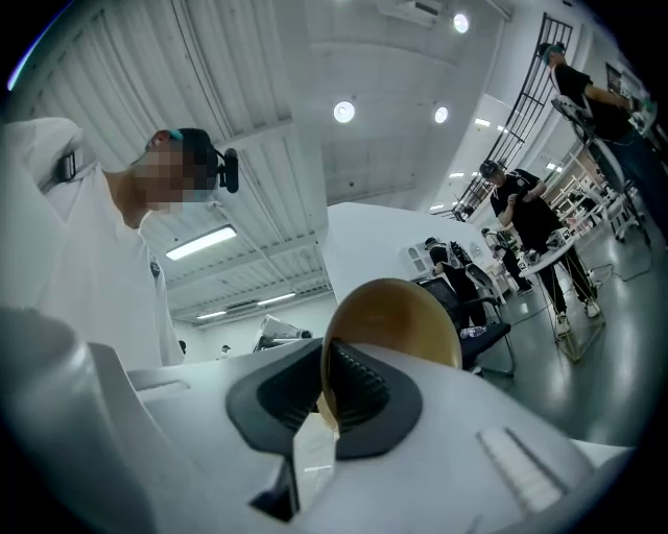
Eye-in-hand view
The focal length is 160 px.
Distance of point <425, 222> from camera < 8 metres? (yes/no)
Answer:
yes
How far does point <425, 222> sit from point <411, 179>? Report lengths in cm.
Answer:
roughly 453.8 centimetres
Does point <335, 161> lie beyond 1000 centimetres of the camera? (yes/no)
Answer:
no
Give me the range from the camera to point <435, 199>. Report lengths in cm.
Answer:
Roughly 721.7 centimetres from the viewpoint.
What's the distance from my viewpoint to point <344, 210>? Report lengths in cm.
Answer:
Around 367.8 centimetres.
